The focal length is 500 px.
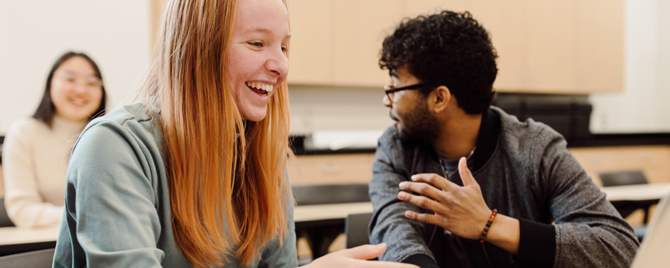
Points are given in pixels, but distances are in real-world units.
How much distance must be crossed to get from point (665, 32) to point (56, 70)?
5.98 meters

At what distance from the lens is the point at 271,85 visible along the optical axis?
3.18ft

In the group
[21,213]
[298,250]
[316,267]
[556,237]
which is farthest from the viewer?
[298,250]

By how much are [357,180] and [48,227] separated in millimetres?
2286

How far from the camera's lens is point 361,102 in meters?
4.58

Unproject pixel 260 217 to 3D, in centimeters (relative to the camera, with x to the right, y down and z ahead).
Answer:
(-15, 17, 101)

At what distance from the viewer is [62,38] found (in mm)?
3514

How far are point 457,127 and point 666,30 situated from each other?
547 centimetres

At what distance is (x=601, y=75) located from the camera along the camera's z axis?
5.04 metres

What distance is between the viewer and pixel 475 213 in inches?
41.2

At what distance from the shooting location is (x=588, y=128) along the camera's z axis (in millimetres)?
4712

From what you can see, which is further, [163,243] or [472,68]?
[472,68]

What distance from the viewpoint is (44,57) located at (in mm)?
3479

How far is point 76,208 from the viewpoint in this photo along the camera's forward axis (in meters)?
0.72

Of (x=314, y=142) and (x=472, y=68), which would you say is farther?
(x=314, y=142)

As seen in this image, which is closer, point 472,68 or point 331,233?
point 472,68

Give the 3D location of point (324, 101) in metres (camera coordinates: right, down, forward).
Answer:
(-0.09, -0.29, 4.43)

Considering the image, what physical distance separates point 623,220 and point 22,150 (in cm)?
242

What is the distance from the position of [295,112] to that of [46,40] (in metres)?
1.92

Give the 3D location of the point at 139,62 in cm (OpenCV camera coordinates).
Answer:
(-143, -53, 368)

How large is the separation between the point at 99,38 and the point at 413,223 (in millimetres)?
3176

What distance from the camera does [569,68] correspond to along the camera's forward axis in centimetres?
487

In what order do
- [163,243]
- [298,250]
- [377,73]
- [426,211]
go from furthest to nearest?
[377,73], [298,250], [426,211], [163,243]
